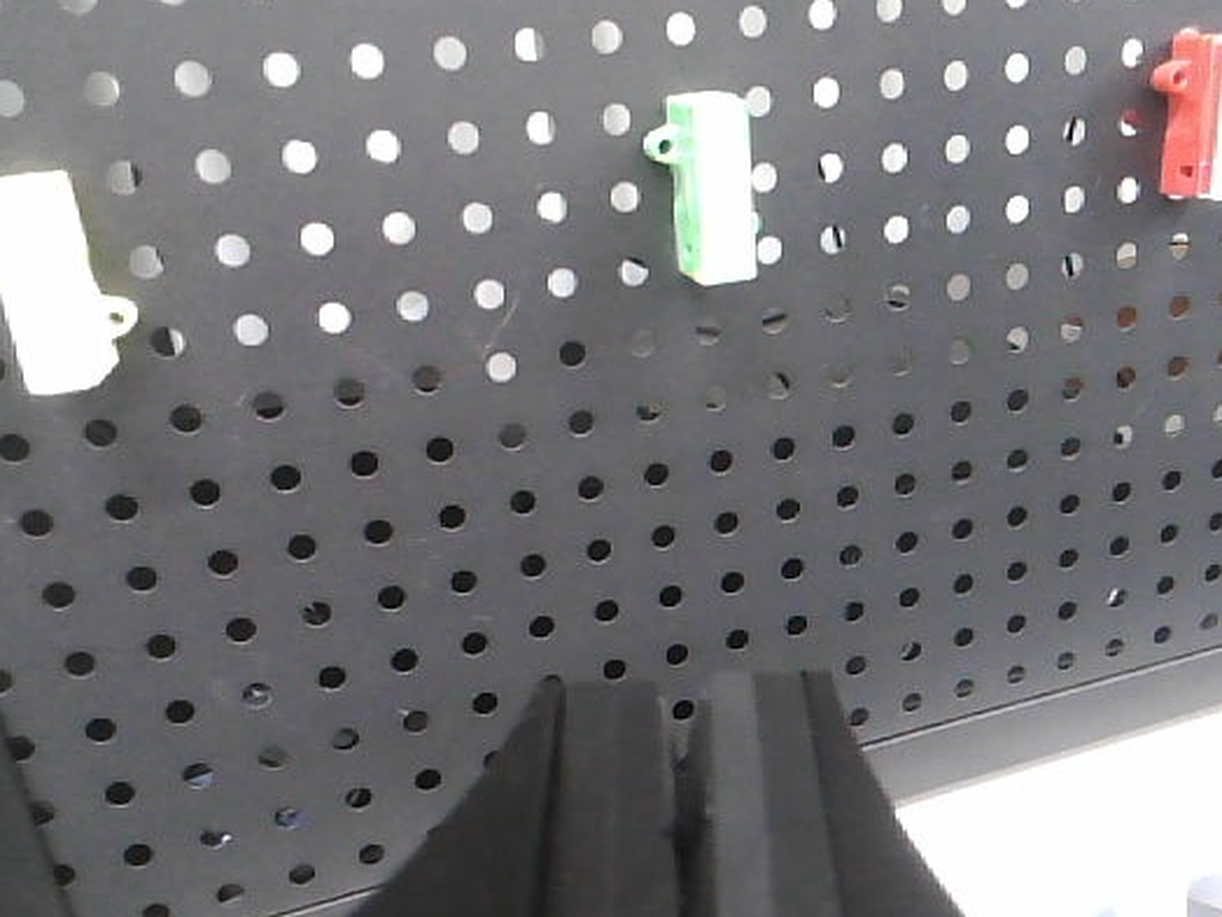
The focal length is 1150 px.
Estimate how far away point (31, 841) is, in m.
0.242
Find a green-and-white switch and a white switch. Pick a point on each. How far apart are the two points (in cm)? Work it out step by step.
Green-and-white switch: at (712, 185), depth: about 24.0 cm
White switch: at (45, 283), depth: about 20.8 cm
Offset in the image plane: about 12.3 cm
Depth offset = 24.0 - 20.8 = 3.2 cm
Straight-line distance = sqrt(offset in the image plane^2 + depth offset^2) = sqrt(12.3^2 + 3.2^2) = 12.7 cm
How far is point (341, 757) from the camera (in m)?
0.263
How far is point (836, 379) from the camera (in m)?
0.285
